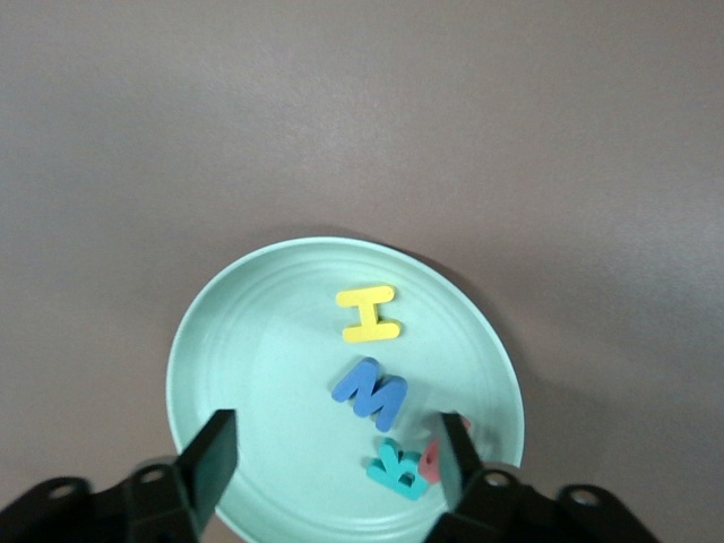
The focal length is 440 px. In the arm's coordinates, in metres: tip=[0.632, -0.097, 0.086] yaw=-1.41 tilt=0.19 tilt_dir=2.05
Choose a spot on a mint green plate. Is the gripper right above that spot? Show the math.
Mint green plate: at (260, 350)
Going straight down, the gripper lands at: (374, 365)
Offset right in the picture ≈ -0.070 m
Offset up in the picture ≈ 0.003 m
Picture right, in the arm's axes = (cos(yaw), sin(yaw)) = (cos(-1.41), sin(-1.41)) = (0.160, -0.987)
Picture up, in the arm's axes = (-sin(yaw), cos(yaw)) = (0.987, 0.160)
Move = offset right × picture right + offset up × picture up = -0.070 × (0.160, -0.987) + 0.003 × (0.987, 0.160) = (-0.008, 0.070) m
Goal = tip + move = (0.632, -0.097) + (-0.008, 0.070) = (0.624, -0.027) m
Length of the move = √((-0.008)² + 0.070²) = 0.070 m
Lined up (within 0.02 m)? 0.070 ≥ 0.02, so no
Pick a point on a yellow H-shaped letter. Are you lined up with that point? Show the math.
Yellow H-shaped letter: at (370, 328)
Going straight down, the gripper lands at: (374, 365)
Offset right in the picture ≈ -0.002 m
Offset up in the picture ≈ 0.021 m
Picture right, in the arm's axes = (cos(yaw), sin(yaw)) = (cos(-1.41), sin(-1.41)) = (0.160, -0.987)
Picture up, in the arm's axes = (-sin(yaw), cos(yaw)) = (0.987, 0.160)
Move = offset right × picture right + offset up × picture up = -0.002 × (0.160, -0.987) + 0.021 × (0.987, 0.160) = (0.020, 0.005) m
Goal = tip + move = (0.632, -0.097) + (0.020, 0.005) = (0.652, -0.092) m
Length of the move = √(0.020² + 0.005²) = 0.021 m
Lined up (within 0.02 m)? 0.021 ≥ 0.02, so no
